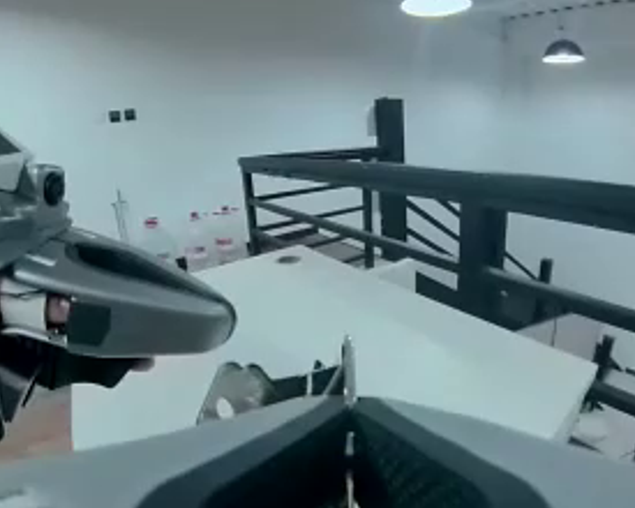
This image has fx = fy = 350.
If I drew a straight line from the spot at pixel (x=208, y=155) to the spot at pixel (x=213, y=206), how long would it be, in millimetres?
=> Around 493 millimetres.
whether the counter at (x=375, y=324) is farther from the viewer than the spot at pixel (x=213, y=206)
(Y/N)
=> N.
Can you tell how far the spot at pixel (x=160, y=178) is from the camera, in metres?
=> Around 3.040 metres.
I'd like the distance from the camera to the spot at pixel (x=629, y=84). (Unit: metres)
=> Around 3.488 metres.
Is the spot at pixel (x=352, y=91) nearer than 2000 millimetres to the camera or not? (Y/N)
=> N.
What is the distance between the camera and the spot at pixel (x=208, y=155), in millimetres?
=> Around 3191 millimetres.
